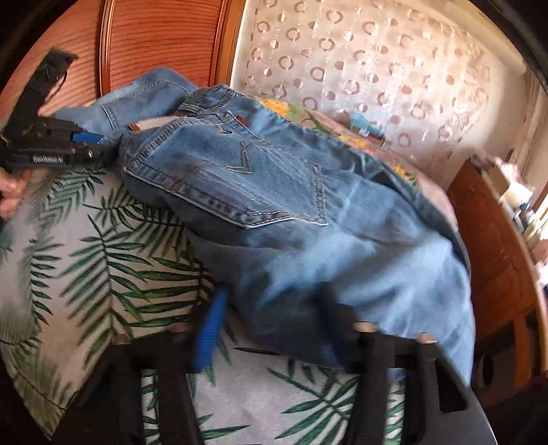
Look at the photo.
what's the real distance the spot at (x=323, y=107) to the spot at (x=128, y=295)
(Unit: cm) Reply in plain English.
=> Around 196.6 cm.
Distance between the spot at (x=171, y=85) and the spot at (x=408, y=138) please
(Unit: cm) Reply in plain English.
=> It's about 183.1 cm.
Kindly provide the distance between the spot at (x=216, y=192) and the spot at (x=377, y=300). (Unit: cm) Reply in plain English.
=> 12.4 cm
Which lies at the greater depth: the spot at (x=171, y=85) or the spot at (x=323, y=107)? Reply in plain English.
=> The more distant is the spot at (x=323, y=107).
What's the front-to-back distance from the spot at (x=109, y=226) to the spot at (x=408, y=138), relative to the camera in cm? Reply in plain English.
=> 126.6 cm behind.
